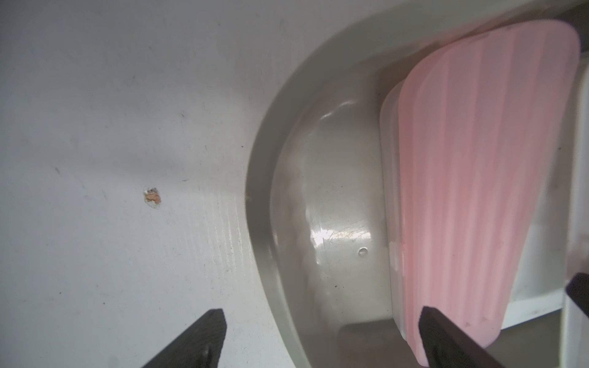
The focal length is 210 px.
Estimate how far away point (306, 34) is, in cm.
11.1
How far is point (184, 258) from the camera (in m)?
0.15
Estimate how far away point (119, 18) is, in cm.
10.0
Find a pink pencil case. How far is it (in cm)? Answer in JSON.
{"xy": [471, 191], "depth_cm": 11.8}
